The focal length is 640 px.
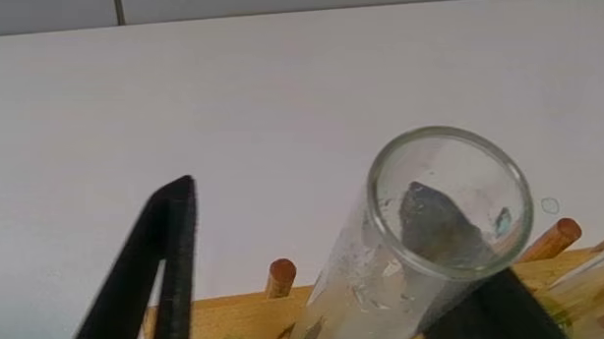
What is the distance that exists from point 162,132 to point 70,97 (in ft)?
0.16

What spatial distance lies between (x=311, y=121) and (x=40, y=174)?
129 millimetres

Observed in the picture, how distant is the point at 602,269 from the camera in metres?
0.14

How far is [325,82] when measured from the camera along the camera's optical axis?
1.072 ft

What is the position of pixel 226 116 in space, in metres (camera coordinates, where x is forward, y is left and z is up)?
(0.308, 0.037, 0.025)

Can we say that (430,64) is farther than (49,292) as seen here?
Yes

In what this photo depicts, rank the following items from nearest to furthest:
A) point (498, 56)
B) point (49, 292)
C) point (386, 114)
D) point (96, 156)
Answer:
point (49, 292), point (96, 156), point (386, 114), point (498, 56)

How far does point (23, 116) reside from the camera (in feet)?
0.96

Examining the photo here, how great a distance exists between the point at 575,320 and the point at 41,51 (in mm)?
270

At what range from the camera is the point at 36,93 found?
0.30m

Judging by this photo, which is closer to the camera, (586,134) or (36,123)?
(36,123)

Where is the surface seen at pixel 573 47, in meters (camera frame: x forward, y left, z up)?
(0.361, -0.145, 0.065)

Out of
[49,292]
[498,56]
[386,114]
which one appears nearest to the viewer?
[49,292]

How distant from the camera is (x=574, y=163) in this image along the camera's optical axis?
0.32 metres

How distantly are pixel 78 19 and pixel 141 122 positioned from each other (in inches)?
2.66

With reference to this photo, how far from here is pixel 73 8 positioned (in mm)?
311

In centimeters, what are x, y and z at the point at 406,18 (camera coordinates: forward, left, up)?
(35.7, -5.6, 8.1)

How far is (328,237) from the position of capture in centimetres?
28.0

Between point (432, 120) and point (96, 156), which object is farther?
point (432, 120)

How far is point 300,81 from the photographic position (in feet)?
1.06

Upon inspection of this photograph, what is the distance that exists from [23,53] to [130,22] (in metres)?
0.06

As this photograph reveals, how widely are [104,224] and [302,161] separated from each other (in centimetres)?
9.5

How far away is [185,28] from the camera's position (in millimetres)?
333
